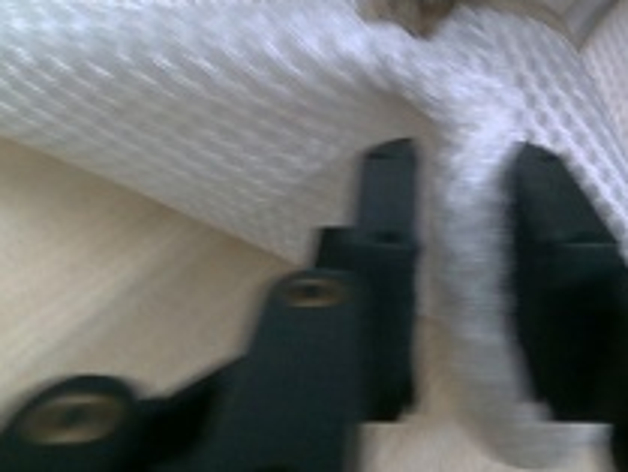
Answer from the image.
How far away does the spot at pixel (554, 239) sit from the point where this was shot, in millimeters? 72 millimeters
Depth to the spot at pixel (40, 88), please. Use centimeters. 11.1 centimeters
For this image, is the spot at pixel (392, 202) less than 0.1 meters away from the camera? yes
